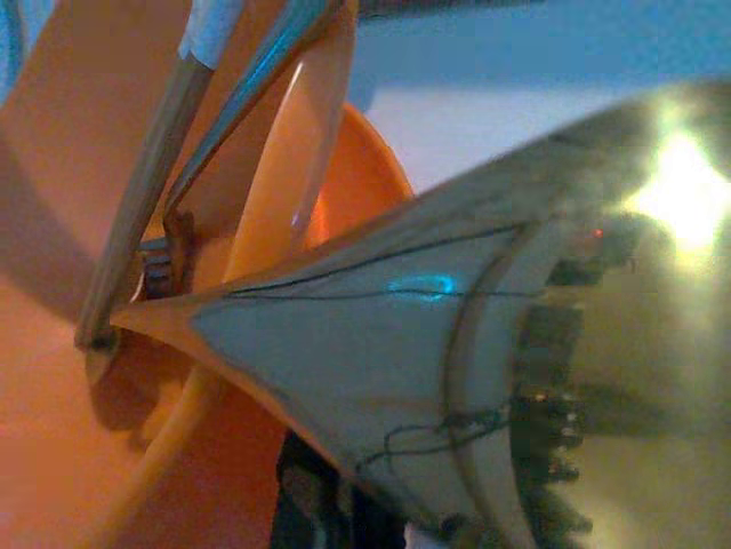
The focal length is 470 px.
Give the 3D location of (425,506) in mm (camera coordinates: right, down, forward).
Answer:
(9, 34, 69)

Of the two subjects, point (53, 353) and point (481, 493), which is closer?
point (481, 493)

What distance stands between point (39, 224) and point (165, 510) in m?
0.151

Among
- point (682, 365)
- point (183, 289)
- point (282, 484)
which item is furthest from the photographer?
point (183, 289)

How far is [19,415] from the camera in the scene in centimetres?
14.5

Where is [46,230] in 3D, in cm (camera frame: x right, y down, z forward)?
(-12.1, -1.8, 17.2)

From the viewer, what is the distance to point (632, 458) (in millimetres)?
79

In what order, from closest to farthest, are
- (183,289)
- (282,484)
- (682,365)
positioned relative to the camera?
(282,484)
(682,365)
(183,289)

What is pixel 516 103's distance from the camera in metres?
0.130

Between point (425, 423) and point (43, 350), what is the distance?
147 mm

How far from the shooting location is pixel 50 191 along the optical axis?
172 millimetres

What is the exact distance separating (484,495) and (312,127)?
2.58 inches

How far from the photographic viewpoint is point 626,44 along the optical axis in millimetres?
119

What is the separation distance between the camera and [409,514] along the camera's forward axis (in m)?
0.069

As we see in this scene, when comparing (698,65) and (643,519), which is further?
(698,65)

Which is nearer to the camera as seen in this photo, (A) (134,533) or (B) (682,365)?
(A) (134,533)

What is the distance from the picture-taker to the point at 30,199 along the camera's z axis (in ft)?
0.567

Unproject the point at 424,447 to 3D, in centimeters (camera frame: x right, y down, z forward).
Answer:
(0.9, 2.7, 7.5)

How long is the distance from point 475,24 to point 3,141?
0.571 feet

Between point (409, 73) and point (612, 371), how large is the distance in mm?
114

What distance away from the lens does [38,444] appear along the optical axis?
0.137 meters

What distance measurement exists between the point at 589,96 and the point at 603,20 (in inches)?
0.94

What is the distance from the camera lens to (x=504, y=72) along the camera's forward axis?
0.446 ft
